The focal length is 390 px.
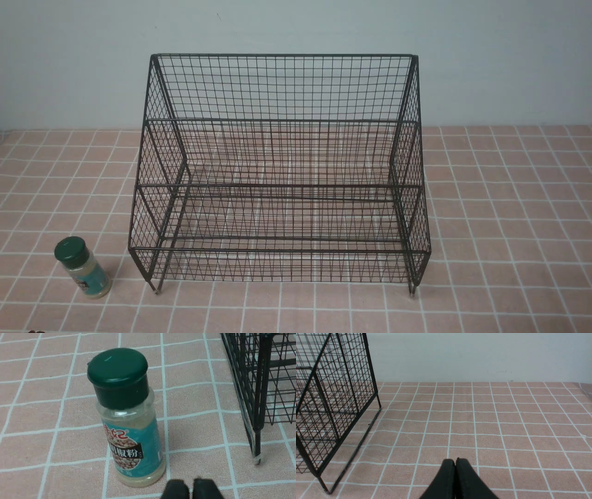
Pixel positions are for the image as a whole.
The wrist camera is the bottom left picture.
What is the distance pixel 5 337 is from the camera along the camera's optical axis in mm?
472

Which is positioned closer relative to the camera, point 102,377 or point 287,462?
point 102,377

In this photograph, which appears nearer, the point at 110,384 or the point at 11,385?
the point at 110,384

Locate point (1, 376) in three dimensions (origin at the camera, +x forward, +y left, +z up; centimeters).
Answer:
(41.5, 14.9, 4.1)

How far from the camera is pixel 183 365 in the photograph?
390 mm

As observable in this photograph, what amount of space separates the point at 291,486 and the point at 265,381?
0.09 meters

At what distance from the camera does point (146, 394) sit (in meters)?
0.24

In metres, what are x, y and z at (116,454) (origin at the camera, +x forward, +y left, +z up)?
(0.268, 0.021, -0.026)

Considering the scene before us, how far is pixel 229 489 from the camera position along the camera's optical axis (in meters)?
0.27

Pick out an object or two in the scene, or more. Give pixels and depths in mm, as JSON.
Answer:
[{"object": "bottle", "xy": [129, 419], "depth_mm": 239}]

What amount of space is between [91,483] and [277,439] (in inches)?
5.86

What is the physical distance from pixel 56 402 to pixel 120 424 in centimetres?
14.8

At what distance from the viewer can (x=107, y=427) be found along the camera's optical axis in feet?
0.82

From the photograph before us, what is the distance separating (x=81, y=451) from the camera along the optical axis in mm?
321

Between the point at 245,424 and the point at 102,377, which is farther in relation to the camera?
the point at 245,424

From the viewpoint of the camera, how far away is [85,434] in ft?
1.10

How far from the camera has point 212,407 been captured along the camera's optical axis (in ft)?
1.11

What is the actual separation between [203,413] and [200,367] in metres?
0.07
